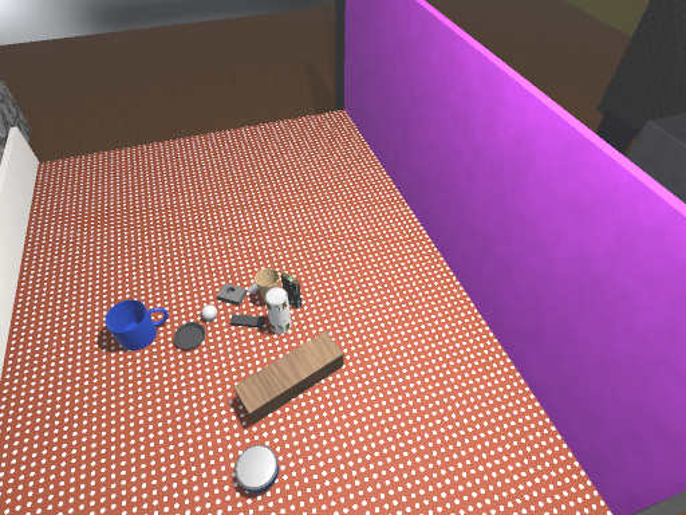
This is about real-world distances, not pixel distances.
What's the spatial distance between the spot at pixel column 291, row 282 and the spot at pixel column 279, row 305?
9.0 centimeters.
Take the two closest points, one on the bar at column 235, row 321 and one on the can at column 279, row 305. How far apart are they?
2.0 centimeters.
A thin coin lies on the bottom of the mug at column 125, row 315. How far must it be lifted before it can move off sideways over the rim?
8.6 centimeters.
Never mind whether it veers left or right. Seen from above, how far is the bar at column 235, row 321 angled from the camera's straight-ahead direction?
85 deg.
